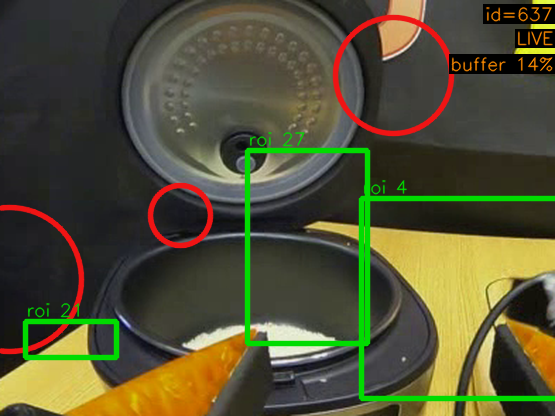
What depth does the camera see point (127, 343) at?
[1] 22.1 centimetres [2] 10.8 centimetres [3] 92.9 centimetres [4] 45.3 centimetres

[1]

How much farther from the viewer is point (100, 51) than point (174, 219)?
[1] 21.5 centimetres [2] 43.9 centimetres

[2]

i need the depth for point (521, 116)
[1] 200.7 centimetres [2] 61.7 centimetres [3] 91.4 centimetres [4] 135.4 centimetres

[2]

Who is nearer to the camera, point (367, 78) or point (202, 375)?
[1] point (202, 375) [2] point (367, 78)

[1]

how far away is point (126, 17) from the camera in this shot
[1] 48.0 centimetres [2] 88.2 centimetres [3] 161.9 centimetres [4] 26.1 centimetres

[4]

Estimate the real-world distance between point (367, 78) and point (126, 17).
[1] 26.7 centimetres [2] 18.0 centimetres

[2]

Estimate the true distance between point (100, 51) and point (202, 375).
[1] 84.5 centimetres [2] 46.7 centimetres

[1]

